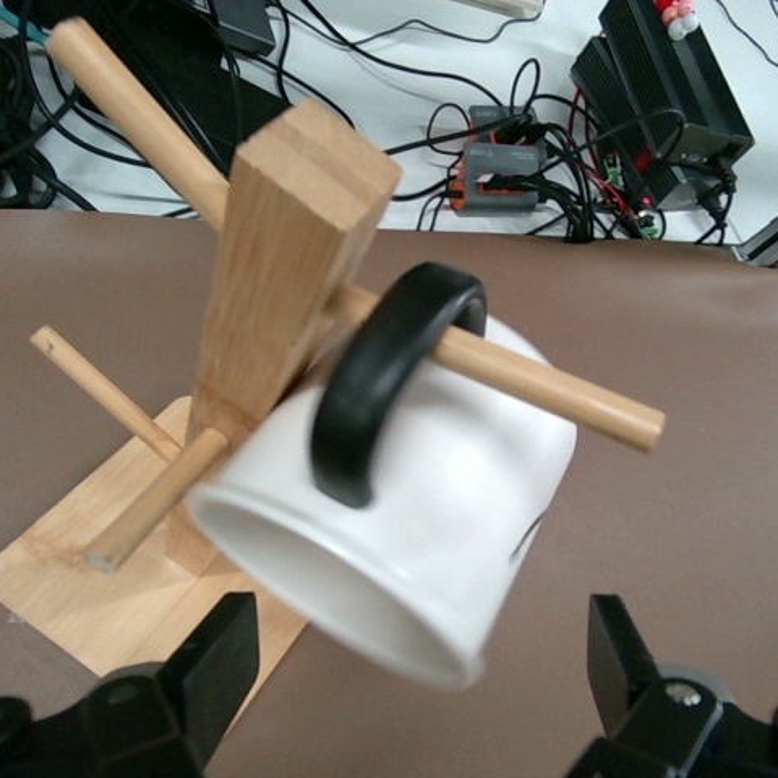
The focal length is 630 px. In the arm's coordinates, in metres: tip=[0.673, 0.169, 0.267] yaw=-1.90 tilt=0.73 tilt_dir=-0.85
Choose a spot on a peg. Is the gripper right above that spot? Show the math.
Peg: pixel (563, 393)
Going straight down, the gripper lands at: (422, 633)
Error right in the image ≈ 0.009 m
Error up in the image ≈ 0.040 m
Image right, in the arm's axes = (cos(yaw), sin(yaw)) = (cos(-1.90), sin(-1.90)) = (-0.323, -0.946)
Image up, in the arm's axes = (-sin(yaw), cos(yaw)) = (0.946, -0.323)
Move = error right × image right + error up × image up = 0.009 × (-0.323, -0.946) + 0.040 × (0.946, -0.323) = (0.035, -0.021) m
Target = tip + move = (0.673, 0.169) + (0.035, -0.021) = (0.708, 0.148) m
Distance to move = √(0.035² + (-0.021)²) = 0.041 m
Lined up (within 0.02 m)? 0.041 ≥ 0.02, so no
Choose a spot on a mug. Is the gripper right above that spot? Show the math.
Mug: pixel (399, 521)
Going straight down, the gripper lands at: (422, 633)
Error right in the image ≈ -0.015 m
Error up in the image ≈ 0.021 m
Image right, in the arm's axes = (cos(yaw), sin(yaw)) = (cos(-1.90), sin(-1.90)) = (-0.323, -0.946)
Image up, in the arm's axes = (-sin(yaw), cos(yaw)) = (0.946, -0.323)
Move = error right × image right + error up × image up = -0.015 × (-0.323, -0.946) + 0.021 × (0.946, -0.323) = (0.025, 0.007) m
Target = tip + move = (0.673, 0.169) + (0.025, 0.007) = (0.698, 0.176) m
Distance to move = √(0.025² + 0.007²) = 0.026 m
Lined up (within 0.02 m)? 0.026 ≥ 0.02, so no
